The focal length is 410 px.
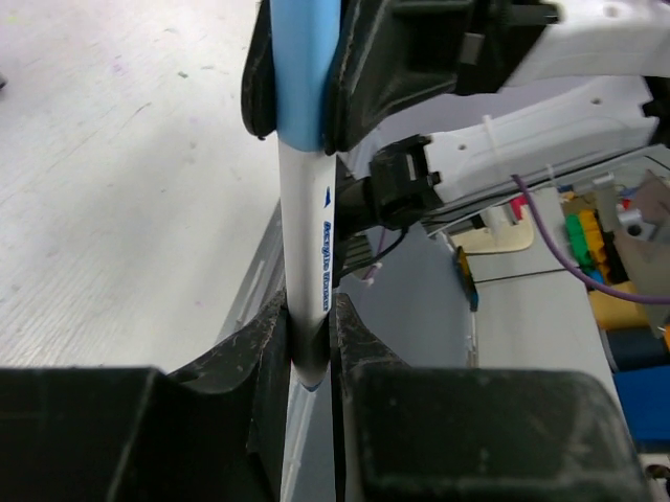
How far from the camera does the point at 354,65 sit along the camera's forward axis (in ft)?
0.248

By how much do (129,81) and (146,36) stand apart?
0.059m

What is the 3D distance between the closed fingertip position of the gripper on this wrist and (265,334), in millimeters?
50

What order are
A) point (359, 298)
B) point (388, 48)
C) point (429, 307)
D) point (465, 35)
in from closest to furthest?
point (388, 48), point (465, 35), point (359, 298), point (429, 307)

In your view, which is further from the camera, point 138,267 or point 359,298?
point 359,298

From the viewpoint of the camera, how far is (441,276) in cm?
84.3

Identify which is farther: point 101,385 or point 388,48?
point 388,48

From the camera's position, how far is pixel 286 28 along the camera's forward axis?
2.91 inches

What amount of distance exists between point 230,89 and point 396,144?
0.613 feet

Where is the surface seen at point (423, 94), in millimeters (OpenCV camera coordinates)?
(29, -48, 122)

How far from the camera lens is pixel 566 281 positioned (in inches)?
97.45

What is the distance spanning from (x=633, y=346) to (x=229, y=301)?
2576mm

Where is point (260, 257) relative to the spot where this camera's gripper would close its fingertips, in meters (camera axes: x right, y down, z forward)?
(-0.060, -0.014, 0.252)

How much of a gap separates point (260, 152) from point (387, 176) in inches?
5.55

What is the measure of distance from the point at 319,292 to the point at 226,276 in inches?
10.07

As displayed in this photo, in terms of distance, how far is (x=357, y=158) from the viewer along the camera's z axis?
65.8cm

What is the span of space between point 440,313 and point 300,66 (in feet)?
2.456

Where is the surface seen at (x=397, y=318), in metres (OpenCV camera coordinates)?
(0.105, 0.095, 0.617)

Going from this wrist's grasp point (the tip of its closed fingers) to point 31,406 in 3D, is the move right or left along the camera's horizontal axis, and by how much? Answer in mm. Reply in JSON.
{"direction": "left", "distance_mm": 18}

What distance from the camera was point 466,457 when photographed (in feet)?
0.099

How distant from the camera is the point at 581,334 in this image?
231.0 cm

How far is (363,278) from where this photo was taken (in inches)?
21.84

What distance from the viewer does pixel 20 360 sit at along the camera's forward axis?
22.0 centimetres

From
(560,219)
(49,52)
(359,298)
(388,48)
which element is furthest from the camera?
(560,219)

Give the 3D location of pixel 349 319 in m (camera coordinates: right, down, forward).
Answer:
(0.006, 0.018, 0.112)

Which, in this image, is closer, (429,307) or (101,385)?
(101,385)

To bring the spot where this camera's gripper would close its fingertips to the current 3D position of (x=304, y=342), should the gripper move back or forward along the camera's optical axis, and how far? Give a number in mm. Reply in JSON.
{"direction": "back", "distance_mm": 24}
